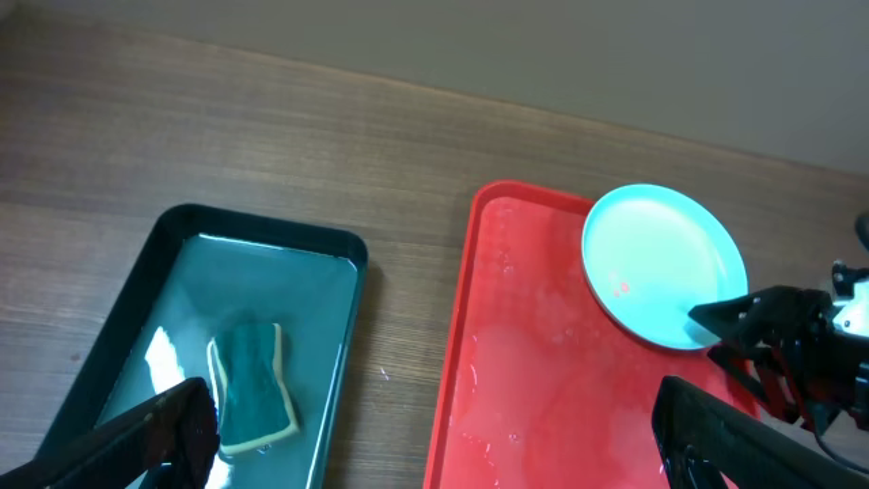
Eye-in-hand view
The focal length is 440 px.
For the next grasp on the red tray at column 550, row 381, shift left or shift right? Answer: Hmm, right.
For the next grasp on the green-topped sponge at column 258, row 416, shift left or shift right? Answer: Hmm, left.
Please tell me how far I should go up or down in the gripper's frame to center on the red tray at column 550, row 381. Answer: Move 0.216 m down.
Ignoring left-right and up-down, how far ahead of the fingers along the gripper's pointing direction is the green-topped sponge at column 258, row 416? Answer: About 0.165 m along the axis.
